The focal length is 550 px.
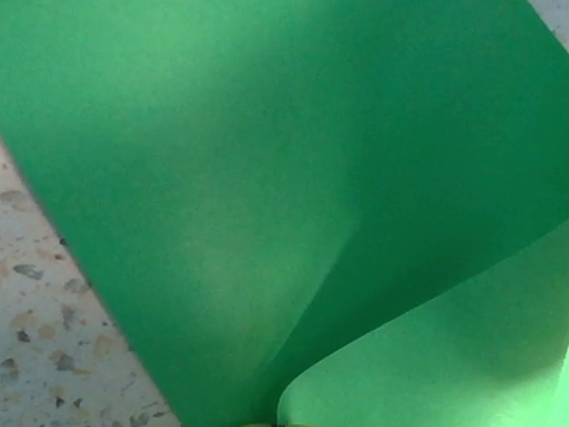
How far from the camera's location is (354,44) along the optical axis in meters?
0.096

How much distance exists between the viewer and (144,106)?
0.084 meters

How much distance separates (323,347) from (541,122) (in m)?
0.063

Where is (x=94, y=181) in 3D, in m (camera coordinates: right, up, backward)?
(-0.028, 0.005, -0.081)

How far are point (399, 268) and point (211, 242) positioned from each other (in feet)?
0.118

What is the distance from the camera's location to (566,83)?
0.113 metres

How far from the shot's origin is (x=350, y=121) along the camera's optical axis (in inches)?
3.79

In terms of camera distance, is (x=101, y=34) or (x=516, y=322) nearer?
(x=101, y=34)

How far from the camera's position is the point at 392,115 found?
0.099m

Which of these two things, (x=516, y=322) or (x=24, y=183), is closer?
(x=24, y=183)

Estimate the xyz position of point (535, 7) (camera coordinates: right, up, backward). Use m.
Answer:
(0.049, 0.040, -0.111)

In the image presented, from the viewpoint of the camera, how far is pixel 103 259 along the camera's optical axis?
0.082 metres

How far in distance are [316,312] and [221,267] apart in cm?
1.9

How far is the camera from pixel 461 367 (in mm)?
105

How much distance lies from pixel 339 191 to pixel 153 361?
0.042 metres

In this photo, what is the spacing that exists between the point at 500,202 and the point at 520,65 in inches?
1.05

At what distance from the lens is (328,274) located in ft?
0.313

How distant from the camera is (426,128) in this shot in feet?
0.334

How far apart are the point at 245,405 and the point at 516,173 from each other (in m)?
0.069

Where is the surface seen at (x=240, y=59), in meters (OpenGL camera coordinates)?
(-0.007, 0.024, -0.089)
